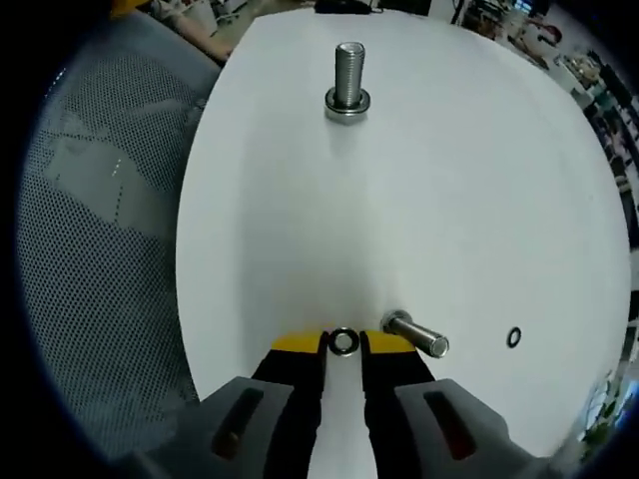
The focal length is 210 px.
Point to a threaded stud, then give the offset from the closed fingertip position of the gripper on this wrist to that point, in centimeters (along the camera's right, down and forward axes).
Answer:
(417, 337), offset (2.7, -1.0, -4.4)

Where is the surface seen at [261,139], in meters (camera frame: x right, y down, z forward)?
(-0.062, -0.084, 0.155)

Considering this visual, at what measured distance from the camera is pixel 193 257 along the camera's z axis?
13.5cm

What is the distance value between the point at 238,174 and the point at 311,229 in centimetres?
7.5

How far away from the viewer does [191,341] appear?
0.398 ft

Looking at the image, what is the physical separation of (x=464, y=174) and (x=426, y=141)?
4.3 centimetres

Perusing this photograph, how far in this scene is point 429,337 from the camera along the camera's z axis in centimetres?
7.6

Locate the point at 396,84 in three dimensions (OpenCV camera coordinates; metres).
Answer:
(0.065, -0.163, 0.172)

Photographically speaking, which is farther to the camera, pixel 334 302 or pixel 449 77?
pixel 449 77

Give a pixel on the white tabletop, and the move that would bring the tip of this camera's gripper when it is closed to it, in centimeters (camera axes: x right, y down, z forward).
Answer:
(419, 190), offset (5.2, -9.2, 1.8)

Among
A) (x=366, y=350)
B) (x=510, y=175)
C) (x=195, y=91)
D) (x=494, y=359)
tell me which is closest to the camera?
(x=366, y=350)

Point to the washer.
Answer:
(344, 342)

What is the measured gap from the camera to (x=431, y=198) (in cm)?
14.5

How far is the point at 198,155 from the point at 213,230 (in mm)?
80

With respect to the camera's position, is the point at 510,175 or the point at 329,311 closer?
the point at 329,311

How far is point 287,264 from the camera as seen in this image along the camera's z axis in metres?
0.14

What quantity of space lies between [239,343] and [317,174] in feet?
0.44

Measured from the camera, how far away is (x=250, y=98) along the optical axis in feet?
0.55

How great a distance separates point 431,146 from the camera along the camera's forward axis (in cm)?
15.5

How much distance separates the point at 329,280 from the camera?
133 millimetres
